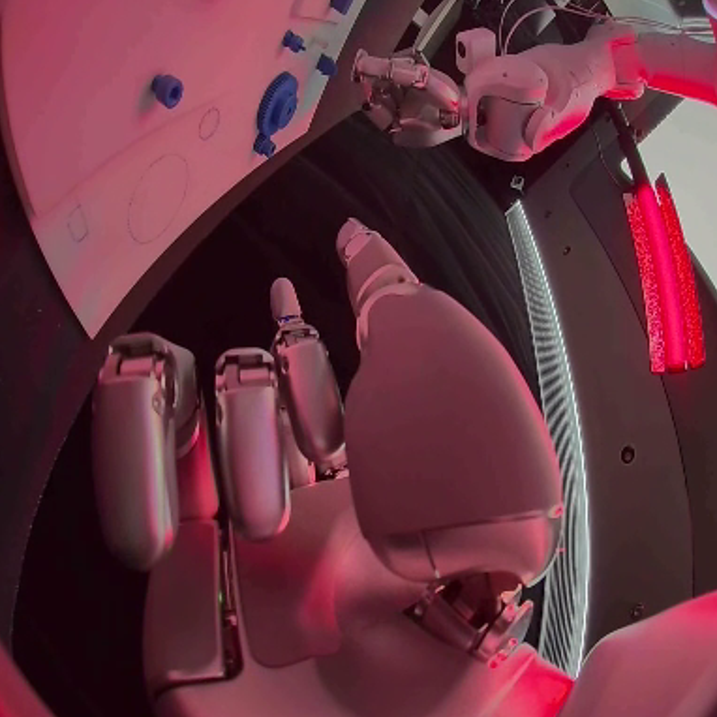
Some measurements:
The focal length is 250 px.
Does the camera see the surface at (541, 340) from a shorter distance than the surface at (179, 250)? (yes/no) No.
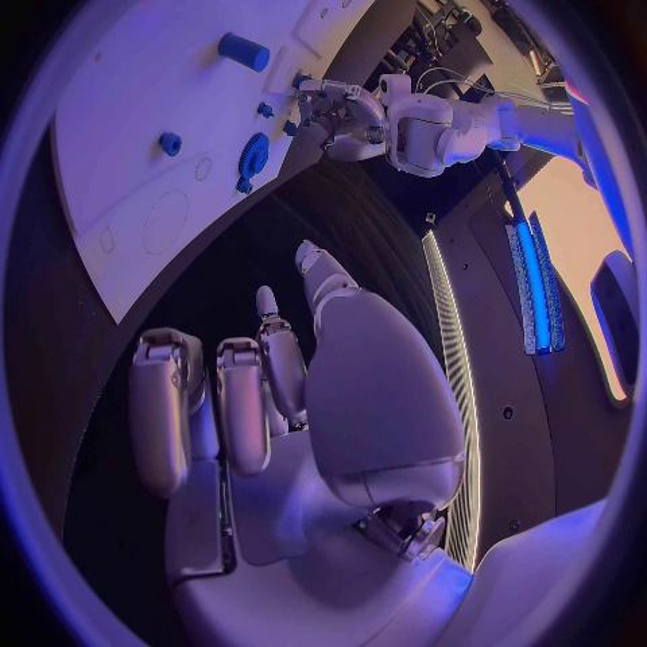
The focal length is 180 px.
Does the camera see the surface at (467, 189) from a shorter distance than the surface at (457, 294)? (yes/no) No.
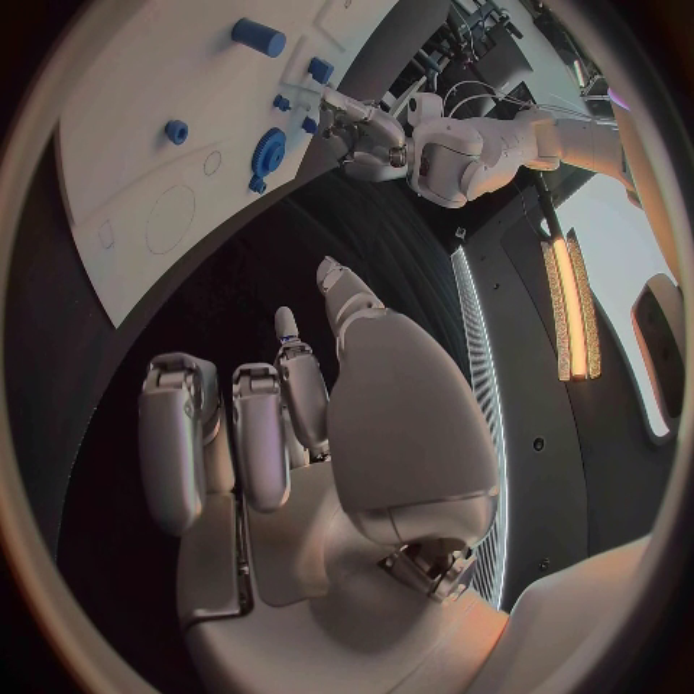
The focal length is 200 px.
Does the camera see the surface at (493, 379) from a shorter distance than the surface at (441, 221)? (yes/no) Yes.
